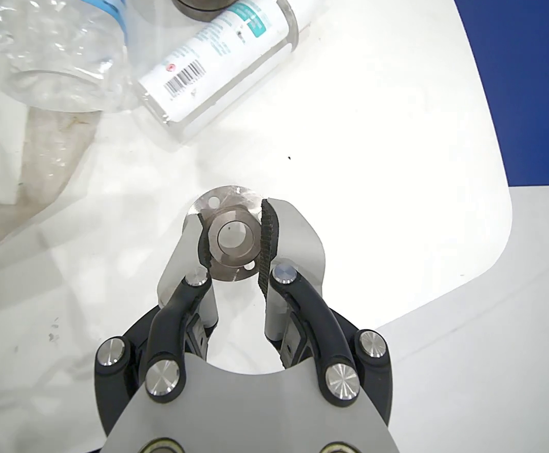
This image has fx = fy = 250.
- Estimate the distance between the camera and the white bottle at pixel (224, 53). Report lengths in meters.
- About 0.118 m.
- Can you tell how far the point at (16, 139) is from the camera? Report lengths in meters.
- About 0.136 m.
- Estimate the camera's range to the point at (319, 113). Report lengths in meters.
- About 0.170 m.
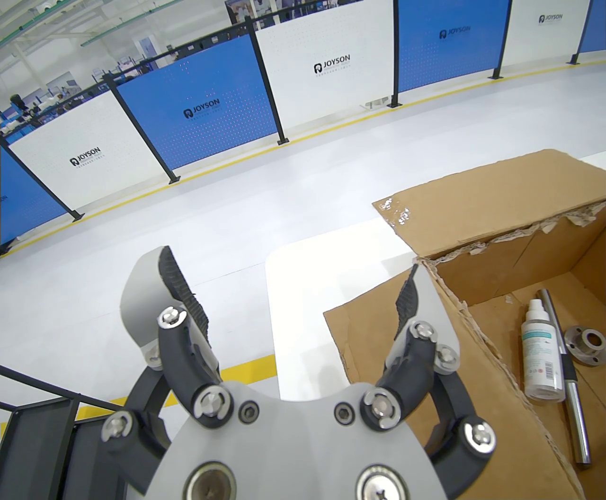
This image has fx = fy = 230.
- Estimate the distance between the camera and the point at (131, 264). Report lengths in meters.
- About 1.788 m.
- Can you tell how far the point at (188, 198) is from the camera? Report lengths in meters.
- About 2.310 m.
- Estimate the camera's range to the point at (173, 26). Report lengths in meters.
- About 2.672 m.
